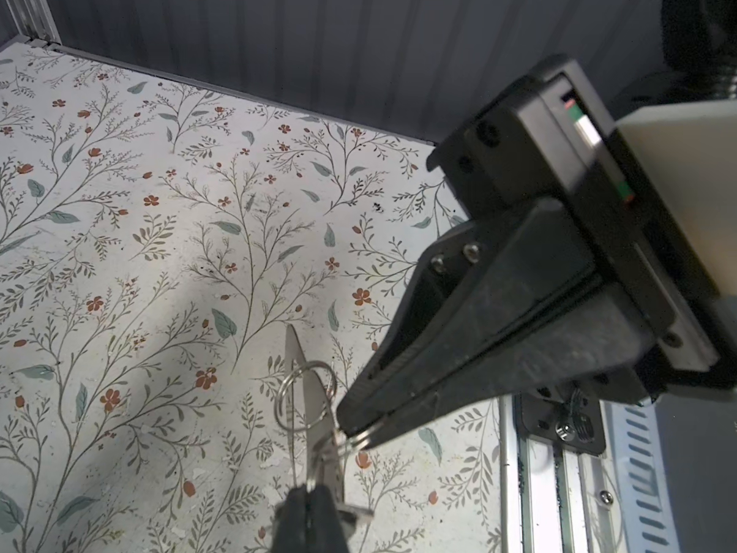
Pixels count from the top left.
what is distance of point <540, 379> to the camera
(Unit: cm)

Depth: 11.6 cm.

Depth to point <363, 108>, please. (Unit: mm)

Estimated at 627 mm.

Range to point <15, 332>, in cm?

Around 31.4 cm.

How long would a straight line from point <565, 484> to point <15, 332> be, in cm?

Roughly 47.4 cm.

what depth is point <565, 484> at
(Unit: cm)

Approximately 36.0 cm.

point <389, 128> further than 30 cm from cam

Yes

